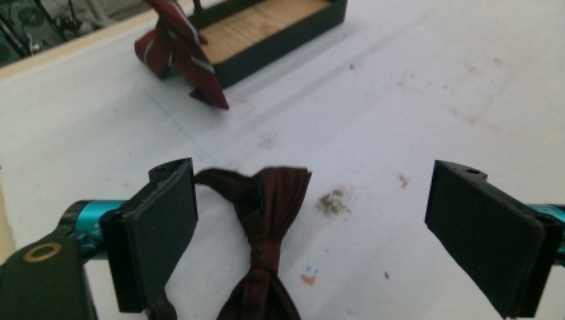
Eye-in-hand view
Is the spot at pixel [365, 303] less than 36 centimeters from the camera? Yes.
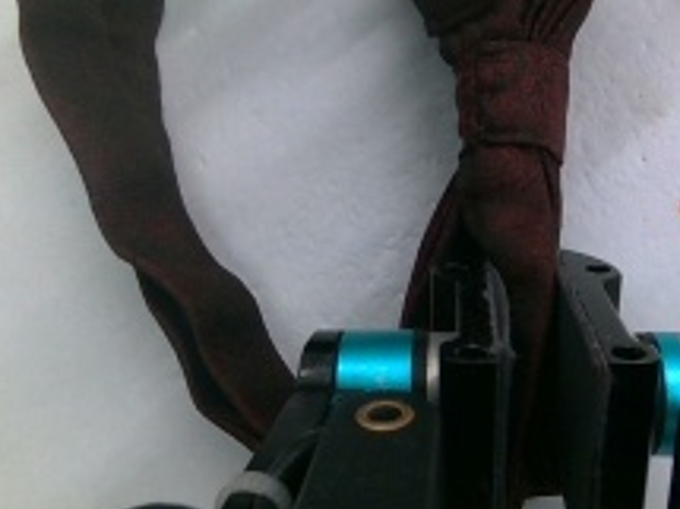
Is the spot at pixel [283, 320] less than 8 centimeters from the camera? No.
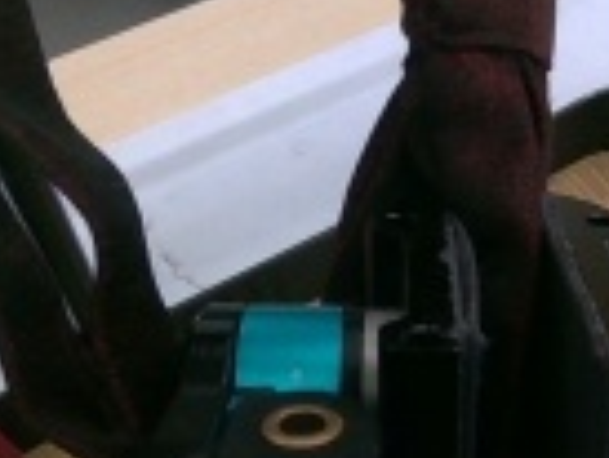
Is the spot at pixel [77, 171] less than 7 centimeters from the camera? No.
